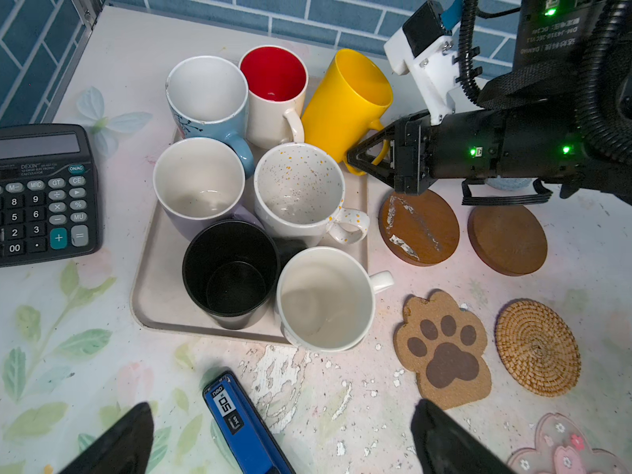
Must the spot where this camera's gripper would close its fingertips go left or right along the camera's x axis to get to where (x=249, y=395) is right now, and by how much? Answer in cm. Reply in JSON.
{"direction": "left", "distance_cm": 5.8}

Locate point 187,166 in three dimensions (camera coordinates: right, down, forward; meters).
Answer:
(-0.145, -0.072, 0.285)

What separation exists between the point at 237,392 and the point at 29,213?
297 mm

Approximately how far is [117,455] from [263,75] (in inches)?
15.54

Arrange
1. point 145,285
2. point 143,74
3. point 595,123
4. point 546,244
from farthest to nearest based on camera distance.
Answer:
point 546,244 → point 143,74 → point 145,285 → point 595,123

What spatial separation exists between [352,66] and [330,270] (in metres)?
0.215

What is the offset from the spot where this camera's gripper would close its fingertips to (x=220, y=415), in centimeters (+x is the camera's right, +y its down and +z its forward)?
(-7.5, 9.4, 13.4)

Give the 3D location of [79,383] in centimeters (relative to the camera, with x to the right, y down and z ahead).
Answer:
(-24.2, 13.9, 23.2)

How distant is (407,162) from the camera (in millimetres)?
278

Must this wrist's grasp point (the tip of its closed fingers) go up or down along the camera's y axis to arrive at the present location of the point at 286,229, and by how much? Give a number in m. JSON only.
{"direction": "up", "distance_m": 0.063}

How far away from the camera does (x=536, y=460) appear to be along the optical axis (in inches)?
12.42

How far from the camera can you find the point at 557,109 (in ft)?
0.701

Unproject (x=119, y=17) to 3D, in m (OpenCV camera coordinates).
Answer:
(-0.321, -0.332, 0.419)

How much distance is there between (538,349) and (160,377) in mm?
454

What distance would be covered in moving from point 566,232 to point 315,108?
0.418 m

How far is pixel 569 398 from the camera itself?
1.165 feet

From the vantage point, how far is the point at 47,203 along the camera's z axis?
10.63 inches

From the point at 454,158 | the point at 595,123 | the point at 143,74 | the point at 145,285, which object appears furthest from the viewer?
the point at 143,74

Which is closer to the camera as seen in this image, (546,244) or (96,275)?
(96,275)

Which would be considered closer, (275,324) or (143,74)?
(275,324)

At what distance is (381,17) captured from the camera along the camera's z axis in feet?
1.624

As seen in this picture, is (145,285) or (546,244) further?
(546,244)

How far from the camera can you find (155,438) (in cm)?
23.2

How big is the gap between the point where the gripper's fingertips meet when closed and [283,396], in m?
0.214

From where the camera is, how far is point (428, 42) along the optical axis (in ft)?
0.840

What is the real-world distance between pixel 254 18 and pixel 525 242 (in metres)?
0.549

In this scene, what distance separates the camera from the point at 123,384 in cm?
24.2
